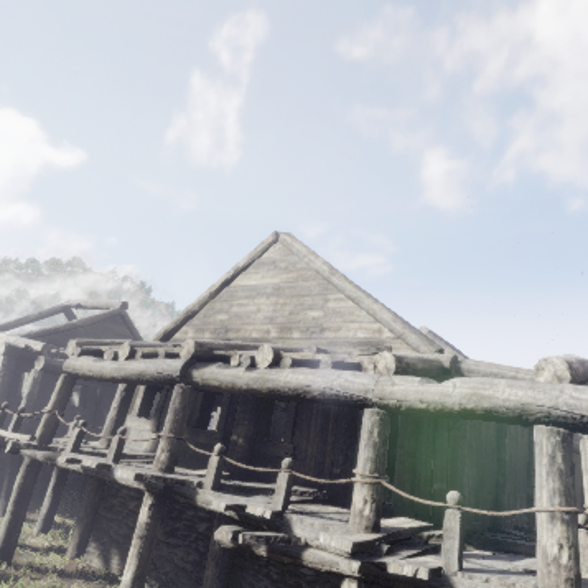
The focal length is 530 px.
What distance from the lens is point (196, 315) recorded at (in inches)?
575

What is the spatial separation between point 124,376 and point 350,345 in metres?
5.06

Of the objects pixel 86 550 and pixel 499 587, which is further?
pixel 86 550

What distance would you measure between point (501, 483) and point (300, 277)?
20.1 feet

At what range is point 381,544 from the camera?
704cm

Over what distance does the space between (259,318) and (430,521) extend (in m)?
6.18

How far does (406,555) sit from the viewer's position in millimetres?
6969

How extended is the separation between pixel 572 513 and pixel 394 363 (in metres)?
3.03

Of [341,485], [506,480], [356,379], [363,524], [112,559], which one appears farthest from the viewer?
[112,559]

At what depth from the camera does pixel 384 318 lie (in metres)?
11.1

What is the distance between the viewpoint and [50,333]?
20.2 m

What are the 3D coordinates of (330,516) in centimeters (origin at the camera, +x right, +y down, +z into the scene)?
(57, 372, 866)

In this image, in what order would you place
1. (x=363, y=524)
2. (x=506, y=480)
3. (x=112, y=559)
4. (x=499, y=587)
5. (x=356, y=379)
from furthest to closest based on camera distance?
(x=112, y=559)
(x=506, y=480)
(x=356, y=379)
(x=363, y=524)
(x=499, y=587)

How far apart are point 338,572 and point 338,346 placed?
5165mm

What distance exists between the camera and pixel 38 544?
13602 millimetres

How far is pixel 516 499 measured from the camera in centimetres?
1180

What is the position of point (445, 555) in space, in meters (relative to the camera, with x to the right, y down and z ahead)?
(1.85, 3.27, 6.56)

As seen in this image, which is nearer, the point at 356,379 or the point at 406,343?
the point at 356,379

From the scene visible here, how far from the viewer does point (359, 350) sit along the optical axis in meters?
10.4

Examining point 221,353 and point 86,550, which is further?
point 86,550

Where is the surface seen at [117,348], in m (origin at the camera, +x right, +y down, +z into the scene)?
(-4.25, 1.35, 12.27)

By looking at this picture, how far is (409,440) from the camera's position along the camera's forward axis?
9715mm

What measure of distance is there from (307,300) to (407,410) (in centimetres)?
513
